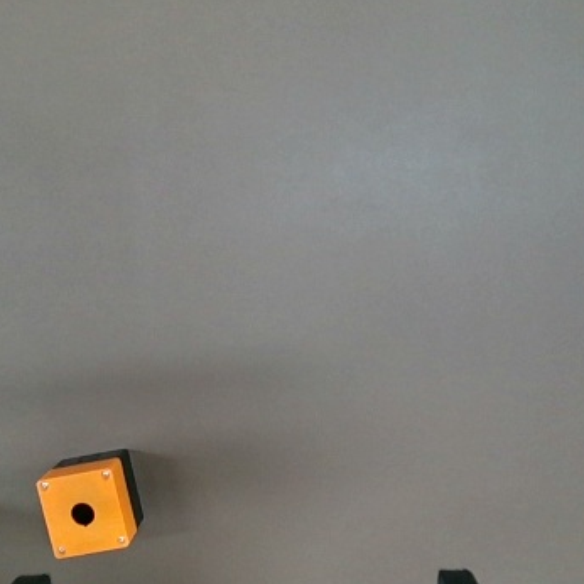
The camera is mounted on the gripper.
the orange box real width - 0.08 metres
